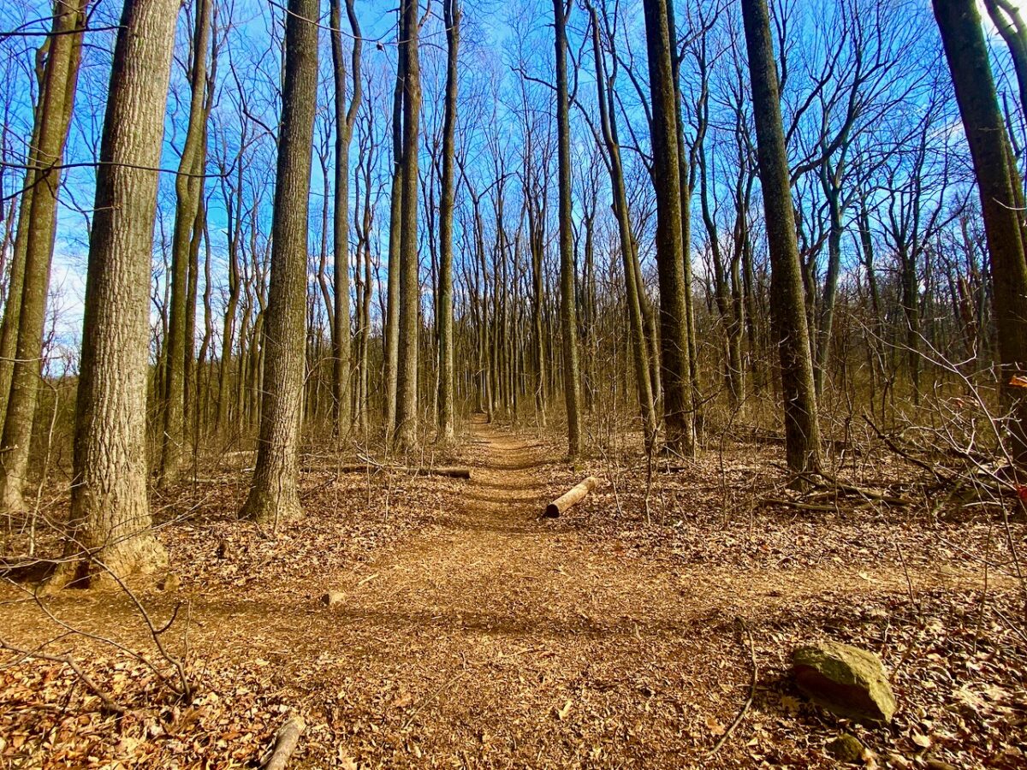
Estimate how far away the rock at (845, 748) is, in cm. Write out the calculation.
Opposite edges: (826, 747), (865, 747)
True span ~ 16.6 cm
Apparent span = 865 - 826 = 39 px
Focal length ~ 480 px
Distance = focal length * true span / apparent span = 480 * 16.6 / 39 = 204.3 cm
